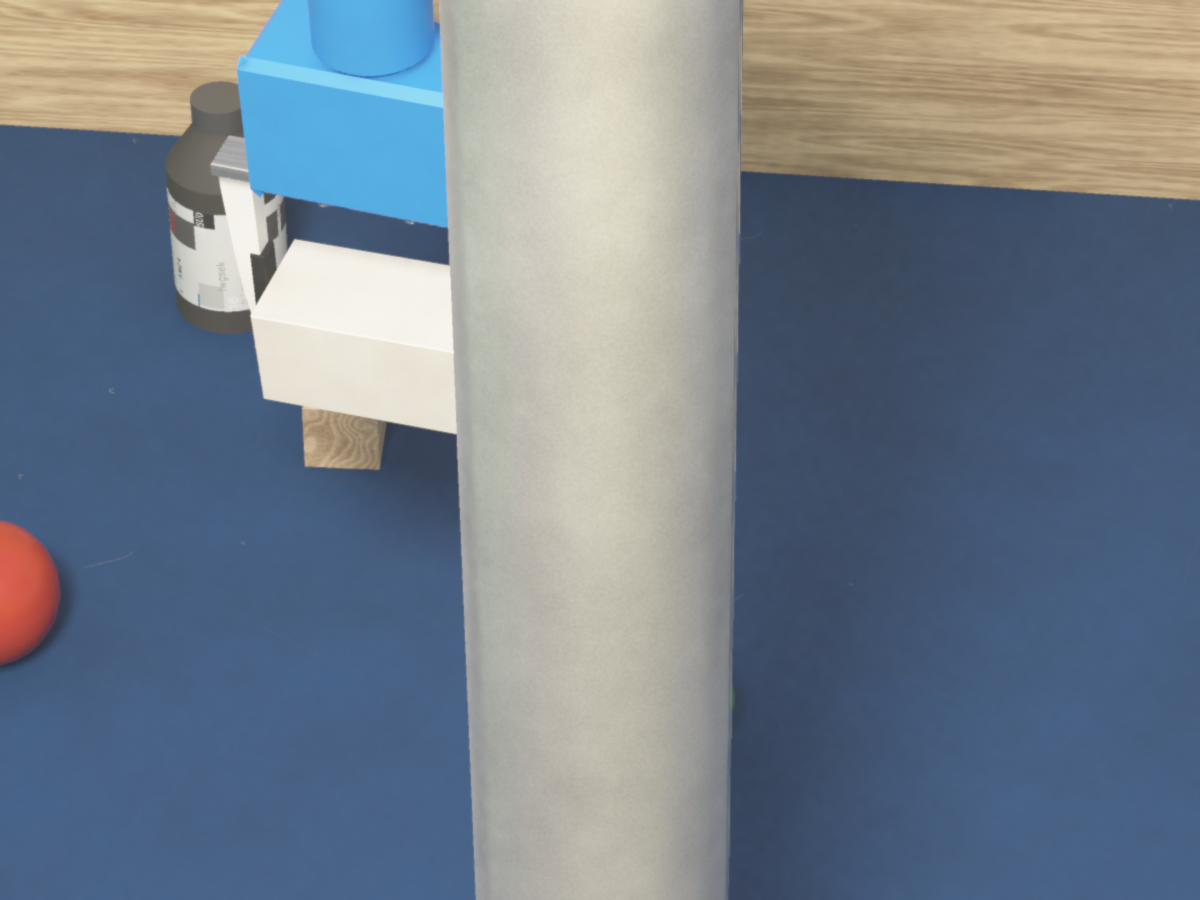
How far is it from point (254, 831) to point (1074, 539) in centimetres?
43.6

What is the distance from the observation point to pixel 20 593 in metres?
1.34

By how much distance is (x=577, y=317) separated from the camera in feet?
2.36

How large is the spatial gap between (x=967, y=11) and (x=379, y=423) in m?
0.41

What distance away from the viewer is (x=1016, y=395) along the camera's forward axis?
1.54 meters

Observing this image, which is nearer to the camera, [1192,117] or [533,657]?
[533,657]

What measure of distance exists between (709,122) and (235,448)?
0.82 m

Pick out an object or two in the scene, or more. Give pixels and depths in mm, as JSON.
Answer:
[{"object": "block", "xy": [359, 335], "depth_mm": 1129}]

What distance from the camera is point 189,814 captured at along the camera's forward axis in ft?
4.29

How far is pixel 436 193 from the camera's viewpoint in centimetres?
106.8

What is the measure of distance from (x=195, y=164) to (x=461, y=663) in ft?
1.02

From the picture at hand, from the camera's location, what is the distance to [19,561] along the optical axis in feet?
4.40

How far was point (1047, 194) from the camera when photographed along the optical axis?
1.69 metres

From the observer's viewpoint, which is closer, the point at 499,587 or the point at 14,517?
the point at 499,587

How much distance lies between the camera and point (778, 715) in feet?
4.47

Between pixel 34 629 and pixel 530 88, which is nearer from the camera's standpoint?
pixel 530 88

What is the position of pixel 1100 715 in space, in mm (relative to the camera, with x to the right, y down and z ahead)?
(231, 123, 1367)

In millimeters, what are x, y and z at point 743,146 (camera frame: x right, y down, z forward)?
(82, -173, 1684)
